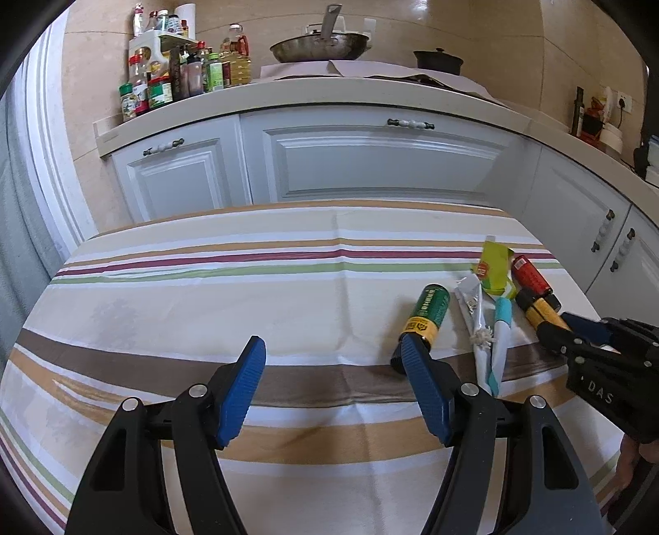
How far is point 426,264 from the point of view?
9.04 inches

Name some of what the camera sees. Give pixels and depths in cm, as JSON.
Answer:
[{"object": "green bottle", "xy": [424, 315], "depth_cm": 15.7}]

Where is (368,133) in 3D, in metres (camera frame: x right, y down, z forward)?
(0.081, -0.332, 0.513)

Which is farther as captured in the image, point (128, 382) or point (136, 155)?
point (136, 155)

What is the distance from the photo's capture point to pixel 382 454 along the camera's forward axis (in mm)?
110

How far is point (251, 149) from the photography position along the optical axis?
50.9cm

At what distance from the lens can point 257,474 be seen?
100 mm

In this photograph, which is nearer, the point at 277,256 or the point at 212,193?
the point at 277,256

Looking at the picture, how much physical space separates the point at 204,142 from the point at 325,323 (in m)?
0.53

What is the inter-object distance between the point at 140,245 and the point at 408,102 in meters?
0.58

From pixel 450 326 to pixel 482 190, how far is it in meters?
0.66

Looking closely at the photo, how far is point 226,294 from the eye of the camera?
0.20 metres

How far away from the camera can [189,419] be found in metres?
0.06

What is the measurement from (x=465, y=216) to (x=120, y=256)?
18.62 inches

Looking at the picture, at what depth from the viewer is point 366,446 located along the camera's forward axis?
0.374 ft

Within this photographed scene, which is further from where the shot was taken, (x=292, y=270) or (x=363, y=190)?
(x=363, y=190)

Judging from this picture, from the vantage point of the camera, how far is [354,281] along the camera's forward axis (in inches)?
8.36

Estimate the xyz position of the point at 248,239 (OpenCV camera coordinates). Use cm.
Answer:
(-9.2, -4.1, 26.2)
